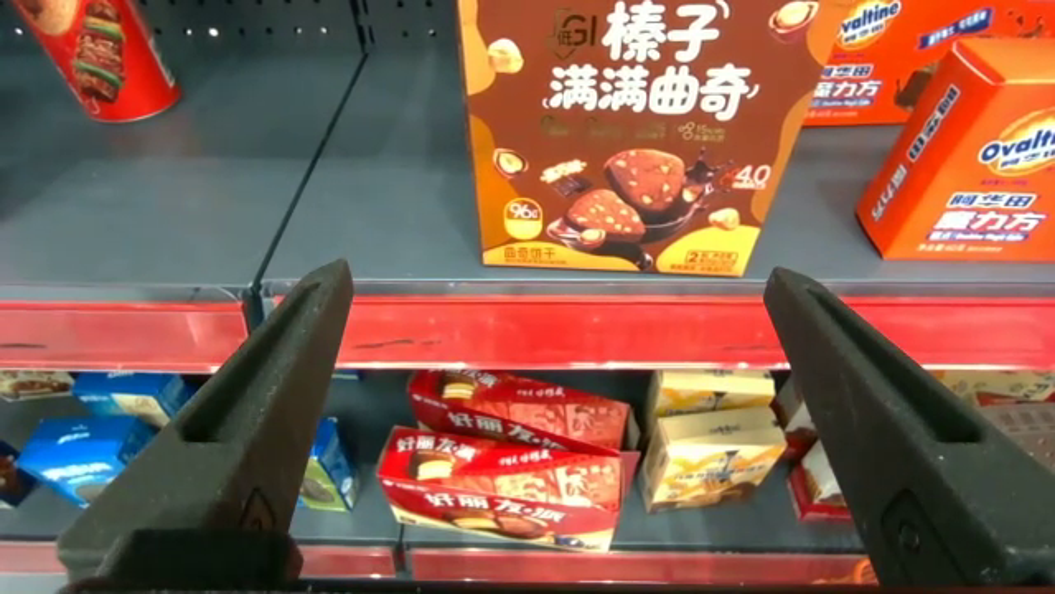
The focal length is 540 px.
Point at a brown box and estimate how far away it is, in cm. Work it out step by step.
Pixel: (635, 134)
Edges: (468, 138), (797, 138)
Apparent size = 797 - 468 = 329 px
Physical size ≈ 13.1 cm
Depth = focal length · physical size / apparent size = 540 · 13.1 / 329 = 21.5 cm
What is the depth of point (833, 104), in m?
0.358
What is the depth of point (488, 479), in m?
0.518
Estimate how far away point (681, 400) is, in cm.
54.5
